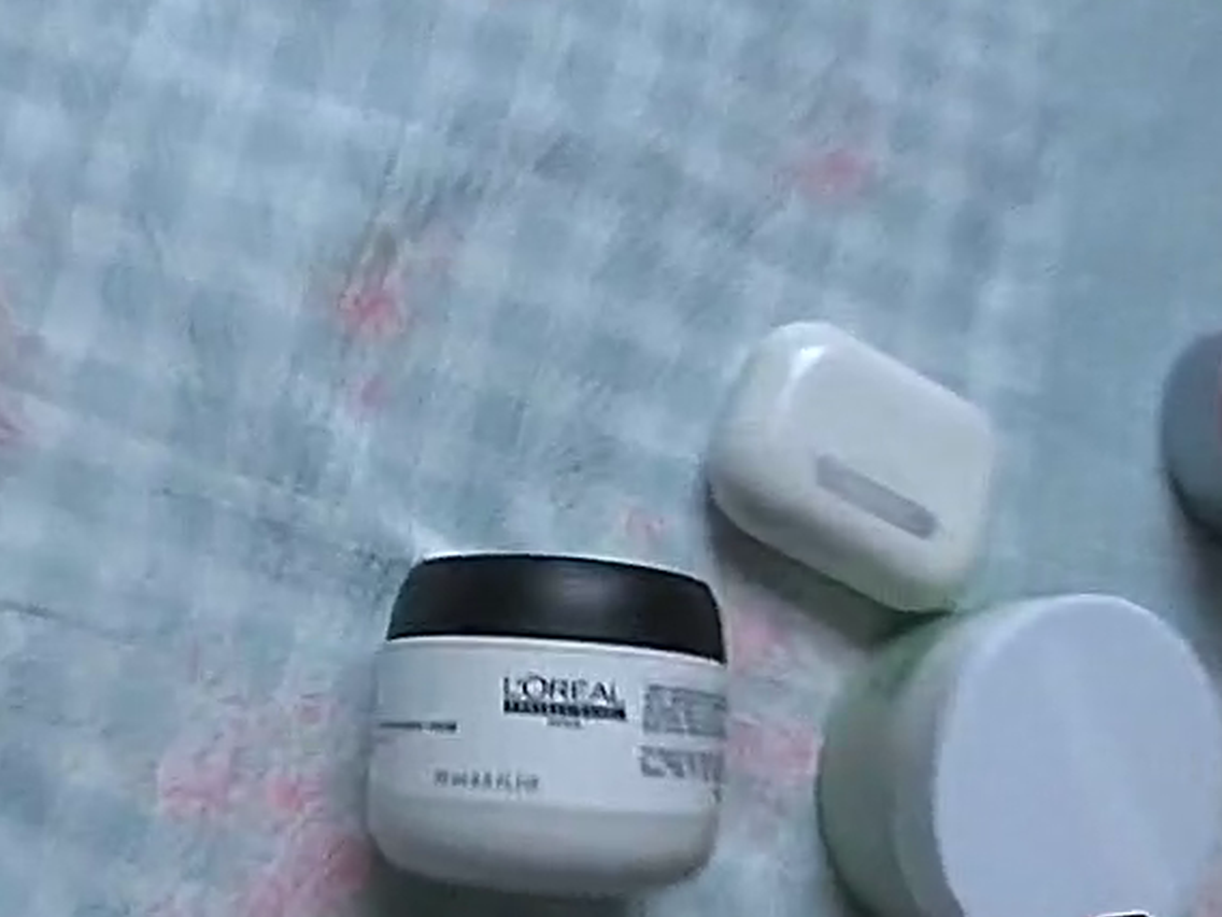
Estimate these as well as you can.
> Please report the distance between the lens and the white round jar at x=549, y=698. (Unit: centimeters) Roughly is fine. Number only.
19
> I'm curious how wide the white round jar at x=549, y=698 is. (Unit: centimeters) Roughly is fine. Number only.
5
